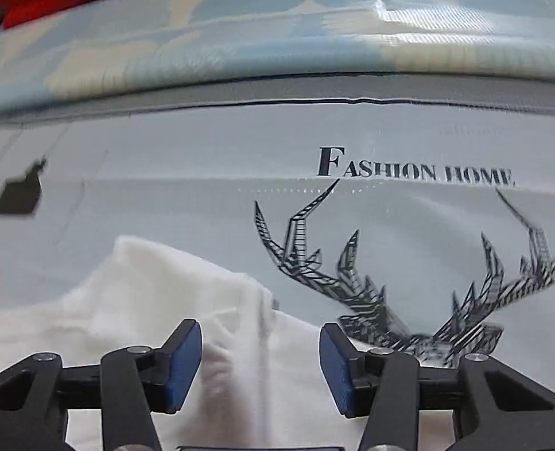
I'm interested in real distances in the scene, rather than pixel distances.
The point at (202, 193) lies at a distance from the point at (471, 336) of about 7.0in.
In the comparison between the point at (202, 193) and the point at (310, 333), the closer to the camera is the point at (310, 333).
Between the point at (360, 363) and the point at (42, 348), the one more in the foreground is the point at (360, 363).
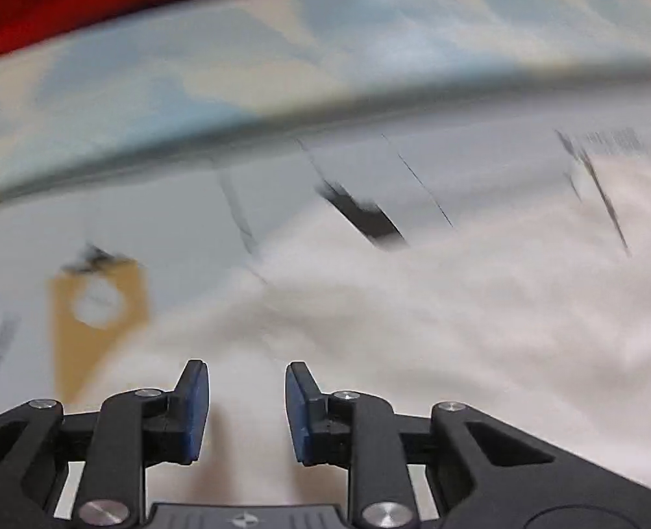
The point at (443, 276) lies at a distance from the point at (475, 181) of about 3.6in.
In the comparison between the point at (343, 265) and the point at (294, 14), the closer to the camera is the point at (343, 265).
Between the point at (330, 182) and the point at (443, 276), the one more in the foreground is the point at (443, 276).
